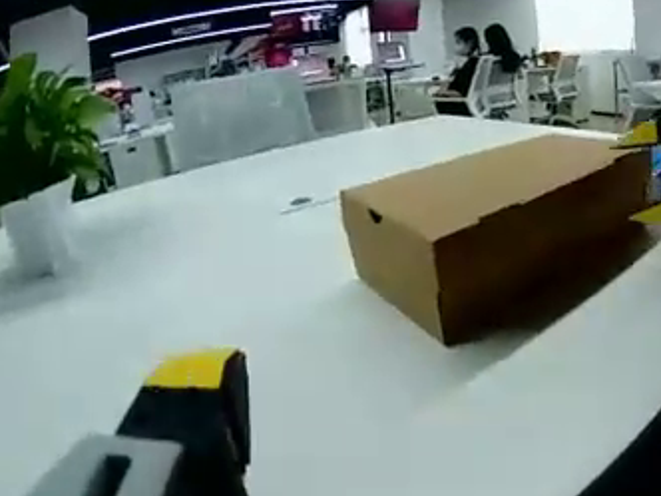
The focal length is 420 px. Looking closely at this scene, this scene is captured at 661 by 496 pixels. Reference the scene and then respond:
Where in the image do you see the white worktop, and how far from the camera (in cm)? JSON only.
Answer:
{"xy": [202, 289], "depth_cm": 45.0}

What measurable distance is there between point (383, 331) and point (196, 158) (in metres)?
1.105

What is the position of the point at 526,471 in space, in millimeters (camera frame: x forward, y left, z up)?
(183, -90, -123)

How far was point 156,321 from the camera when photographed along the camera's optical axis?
401mm

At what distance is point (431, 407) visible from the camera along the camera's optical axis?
0.244 meters

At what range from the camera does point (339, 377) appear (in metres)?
0.291

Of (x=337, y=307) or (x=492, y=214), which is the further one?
(x=337, y=307)

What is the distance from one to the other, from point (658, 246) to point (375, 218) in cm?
28.5

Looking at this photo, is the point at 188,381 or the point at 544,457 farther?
the point at 544,457

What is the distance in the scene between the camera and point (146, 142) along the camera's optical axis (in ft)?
9.014

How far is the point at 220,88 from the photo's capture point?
126.3 centimetres

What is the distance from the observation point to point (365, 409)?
0.258 metres

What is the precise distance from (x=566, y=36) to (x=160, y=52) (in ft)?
17.657

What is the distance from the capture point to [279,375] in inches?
11.95

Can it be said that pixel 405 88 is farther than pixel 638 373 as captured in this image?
Yes

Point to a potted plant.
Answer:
(20, 154)

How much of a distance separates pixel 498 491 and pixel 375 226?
22.3 centimetres

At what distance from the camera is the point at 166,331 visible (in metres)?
0.383

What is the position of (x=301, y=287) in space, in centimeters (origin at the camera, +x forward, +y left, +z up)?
(41.9, 3.0, -4.0)

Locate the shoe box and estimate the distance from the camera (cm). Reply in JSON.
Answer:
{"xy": [500, 230], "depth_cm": 28.8}
